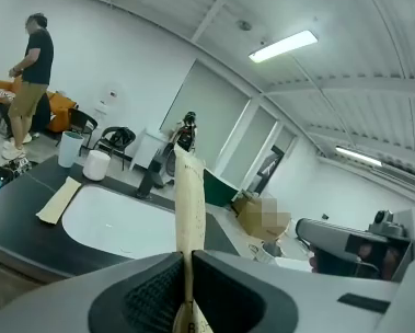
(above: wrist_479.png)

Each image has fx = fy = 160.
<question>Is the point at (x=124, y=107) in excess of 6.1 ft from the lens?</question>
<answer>Yes.</answer>
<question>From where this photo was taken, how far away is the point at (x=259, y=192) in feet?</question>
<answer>About 16.1 ft.</answer>
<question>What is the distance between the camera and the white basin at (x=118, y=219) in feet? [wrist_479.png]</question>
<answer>About 1.5 ft.</answer>
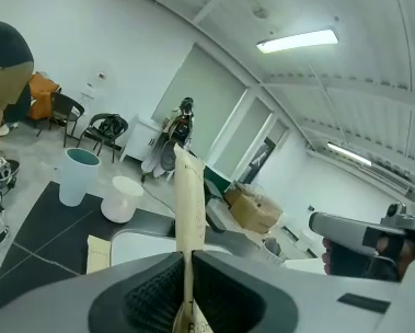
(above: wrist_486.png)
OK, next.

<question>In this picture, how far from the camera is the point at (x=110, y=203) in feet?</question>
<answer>About 1.1 ft.</answer>
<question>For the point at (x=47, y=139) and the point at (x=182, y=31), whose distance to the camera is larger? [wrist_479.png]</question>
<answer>The point at (x=182, y=31).</answer>
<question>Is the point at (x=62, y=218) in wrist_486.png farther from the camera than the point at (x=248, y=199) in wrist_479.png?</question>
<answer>No.</answer>
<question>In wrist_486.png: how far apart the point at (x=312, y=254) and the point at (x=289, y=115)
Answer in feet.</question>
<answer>About 13.0 ft.</answer>
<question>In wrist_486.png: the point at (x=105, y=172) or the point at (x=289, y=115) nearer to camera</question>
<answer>The point at (x=105, y=172).</answer>
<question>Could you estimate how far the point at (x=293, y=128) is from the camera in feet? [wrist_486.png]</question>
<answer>About 14.9 ft.</answer>
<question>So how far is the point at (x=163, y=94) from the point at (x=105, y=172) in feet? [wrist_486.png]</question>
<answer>About 5.8 ft.</answer>
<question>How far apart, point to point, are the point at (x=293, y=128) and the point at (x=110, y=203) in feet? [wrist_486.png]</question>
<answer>About 16.8 ft.</answer>
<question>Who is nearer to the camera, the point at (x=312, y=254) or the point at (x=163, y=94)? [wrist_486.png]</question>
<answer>The point at (x=163, y=94).</answer>
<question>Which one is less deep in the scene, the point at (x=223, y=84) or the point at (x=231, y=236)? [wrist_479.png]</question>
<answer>The point at (x=231, y=236).</answer>
